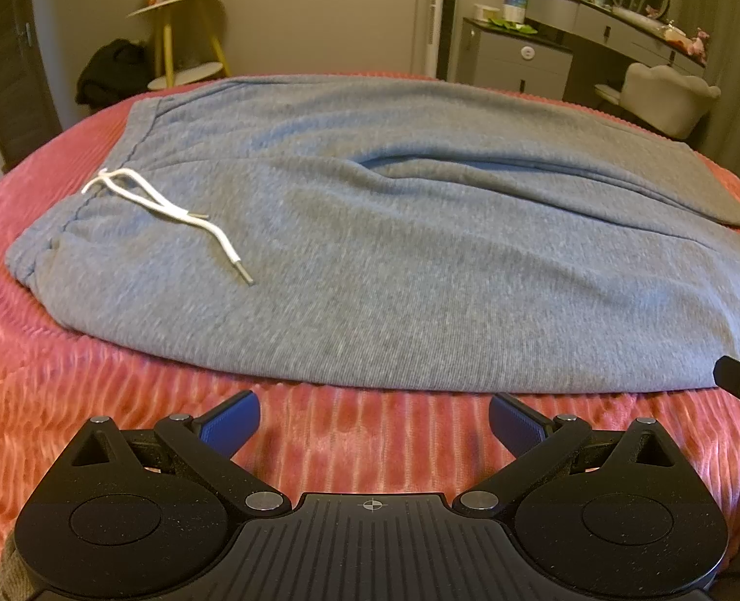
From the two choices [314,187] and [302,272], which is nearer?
[302,272]

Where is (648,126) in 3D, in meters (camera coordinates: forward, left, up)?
(1.052, -1.148, 0.729)

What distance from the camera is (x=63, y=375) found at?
7.09 inches

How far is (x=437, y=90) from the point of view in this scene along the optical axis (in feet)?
1.454

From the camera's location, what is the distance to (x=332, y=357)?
8.03 inches

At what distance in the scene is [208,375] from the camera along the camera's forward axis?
19.8 cm

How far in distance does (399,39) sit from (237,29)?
0.819m

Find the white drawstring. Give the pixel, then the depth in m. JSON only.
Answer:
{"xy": [165, 209], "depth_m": 0.283}

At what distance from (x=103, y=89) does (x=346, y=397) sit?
1866 millimetres

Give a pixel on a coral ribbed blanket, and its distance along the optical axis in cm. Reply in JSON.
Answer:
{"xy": [351, 438], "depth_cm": 17.9}

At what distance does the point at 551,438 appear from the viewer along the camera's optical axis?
0.081 meters

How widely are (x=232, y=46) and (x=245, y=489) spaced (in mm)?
2039

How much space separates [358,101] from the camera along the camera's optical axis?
415 mm

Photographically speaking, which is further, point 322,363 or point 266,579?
point 322,363

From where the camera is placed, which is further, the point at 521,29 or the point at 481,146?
the point at 521,29

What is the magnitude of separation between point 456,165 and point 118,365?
31.6 centimetres

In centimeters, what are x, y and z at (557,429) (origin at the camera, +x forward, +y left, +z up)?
(9.0, -5.3, -3.7)

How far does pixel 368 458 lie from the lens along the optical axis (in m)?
0.172

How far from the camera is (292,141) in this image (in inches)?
13.14
